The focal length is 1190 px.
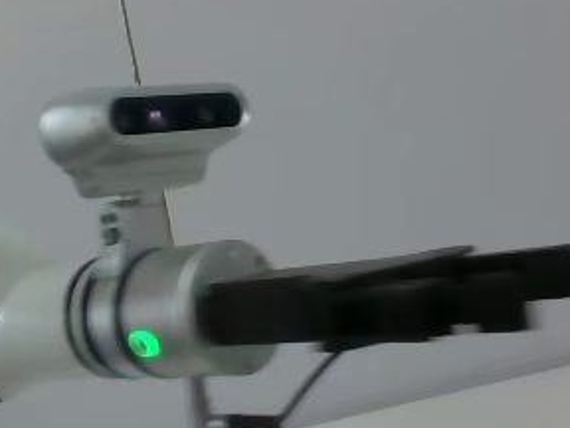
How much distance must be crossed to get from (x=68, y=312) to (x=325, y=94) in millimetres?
370

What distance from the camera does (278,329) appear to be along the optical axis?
513 mm

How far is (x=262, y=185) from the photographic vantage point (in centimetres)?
88.8

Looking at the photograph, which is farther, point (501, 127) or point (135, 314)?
point (501, 127)

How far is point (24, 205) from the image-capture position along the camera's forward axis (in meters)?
0.85

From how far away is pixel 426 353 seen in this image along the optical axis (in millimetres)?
922

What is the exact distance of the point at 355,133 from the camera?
2.963 feet

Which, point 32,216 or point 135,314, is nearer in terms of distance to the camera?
point 135,314

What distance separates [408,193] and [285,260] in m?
0.11

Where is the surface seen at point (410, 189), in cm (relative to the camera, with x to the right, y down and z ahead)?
(9.4, -1.8, 91.5)

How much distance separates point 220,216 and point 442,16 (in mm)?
224

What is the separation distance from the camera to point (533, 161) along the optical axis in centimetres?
93.6

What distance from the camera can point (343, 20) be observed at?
89.7cm

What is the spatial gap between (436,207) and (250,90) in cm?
16.7

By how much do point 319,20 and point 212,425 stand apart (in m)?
0.31

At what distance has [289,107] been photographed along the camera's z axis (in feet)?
2.92

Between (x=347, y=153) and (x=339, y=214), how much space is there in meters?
0.05

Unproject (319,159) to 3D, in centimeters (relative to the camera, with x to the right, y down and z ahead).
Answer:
(2.6, -4.0, 89.7)

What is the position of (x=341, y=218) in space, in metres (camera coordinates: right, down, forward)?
(0.042, 0.004, 0.903)

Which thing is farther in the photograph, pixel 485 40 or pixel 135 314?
pixel 485 40

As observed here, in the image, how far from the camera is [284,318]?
50.9 centimetres
